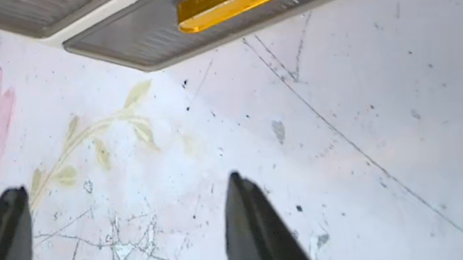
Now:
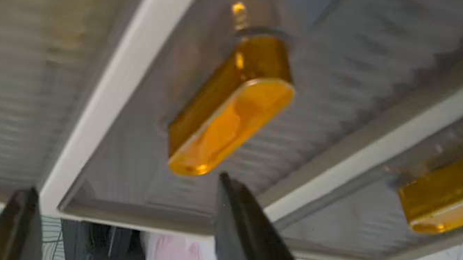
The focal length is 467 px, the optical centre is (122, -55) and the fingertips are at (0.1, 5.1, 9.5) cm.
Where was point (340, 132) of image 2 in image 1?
out of view
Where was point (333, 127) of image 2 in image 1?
out of view
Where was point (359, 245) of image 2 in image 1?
[143, 53]
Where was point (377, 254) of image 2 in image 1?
[154, 61]
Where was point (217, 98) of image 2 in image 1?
out of view
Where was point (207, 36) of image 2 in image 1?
out of view
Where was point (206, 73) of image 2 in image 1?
out of view
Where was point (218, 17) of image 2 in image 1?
out of view
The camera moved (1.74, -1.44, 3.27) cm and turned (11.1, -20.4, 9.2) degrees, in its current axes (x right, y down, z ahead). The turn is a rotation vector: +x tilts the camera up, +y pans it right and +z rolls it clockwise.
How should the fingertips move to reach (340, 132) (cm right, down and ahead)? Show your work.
Same point in image 1: out of view, so can't triangulate
Depth ≈ 12.3 cm
Right of the camera ≈ 5.8 cm
Down from the camera ≈ 4.6 cm
Offset = (right, down, depth) - fingertips = (5.8, 4.6, 12.3) - (0.1, 5.1, 9.5) = (5.7, -0.5, 2.8) cm
Between the fingers? no
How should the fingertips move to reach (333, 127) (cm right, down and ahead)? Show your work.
Same point in image 1: out of view, so can't triangulate
Depth ≈ 12.2 cm
Right of the camera ≈ 5.5 cm
Down from the camera ≈ 4.5 cm
Offset = (right, down, depth) - fingertips = (5.5, 4.5, 12.2) - (0.1, 5.1, 9.5) = (5.4, -0.6, 2.7) cm
Between the fingers? no
